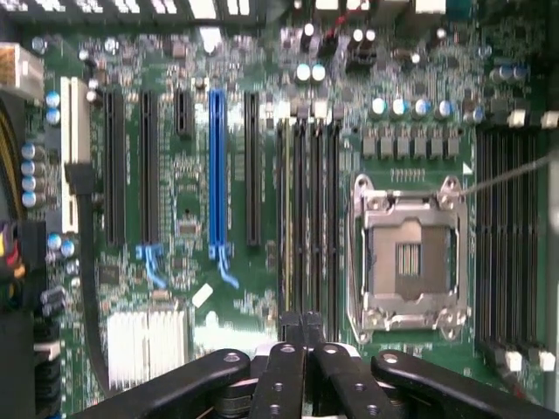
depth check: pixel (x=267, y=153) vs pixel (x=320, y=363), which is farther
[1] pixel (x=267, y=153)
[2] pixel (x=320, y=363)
[1]
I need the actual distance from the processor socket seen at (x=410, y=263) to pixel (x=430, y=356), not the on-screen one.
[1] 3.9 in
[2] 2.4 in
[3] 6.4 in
[2]
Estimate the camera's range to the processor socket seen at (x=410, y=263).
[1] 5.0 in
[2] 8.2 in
[2]
